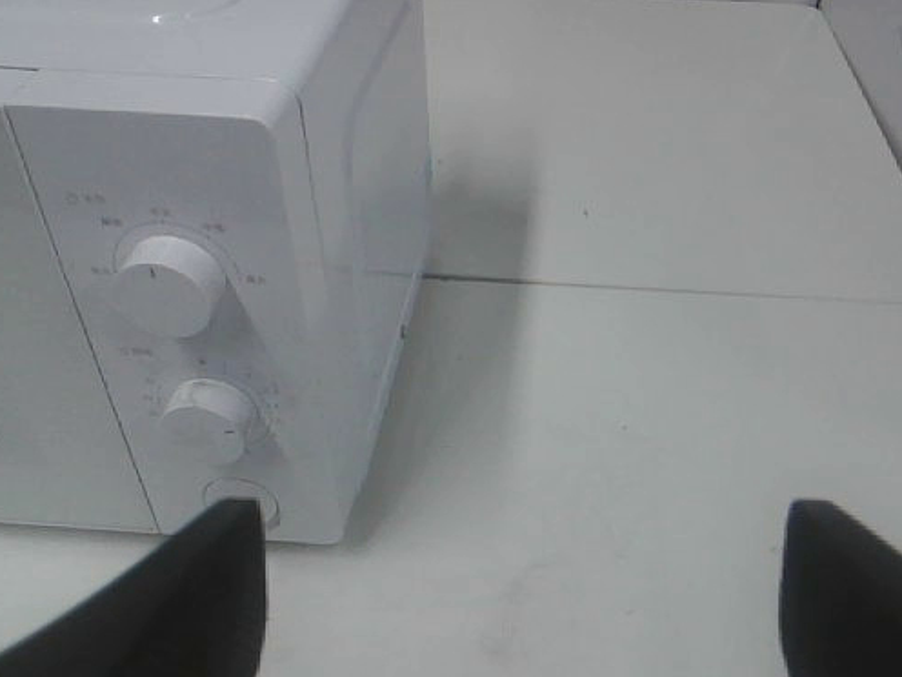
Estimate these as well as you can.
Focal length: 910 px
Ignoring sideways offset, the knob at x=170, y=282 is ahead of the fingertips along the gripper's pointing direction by 22.1 cm.
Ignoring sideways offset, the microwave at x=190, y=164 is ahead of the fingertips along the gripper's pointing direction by 22.1 cm.
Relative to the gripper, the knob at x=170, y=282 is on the left.
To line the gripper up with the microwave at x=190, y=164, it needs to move 11.4 cm left.
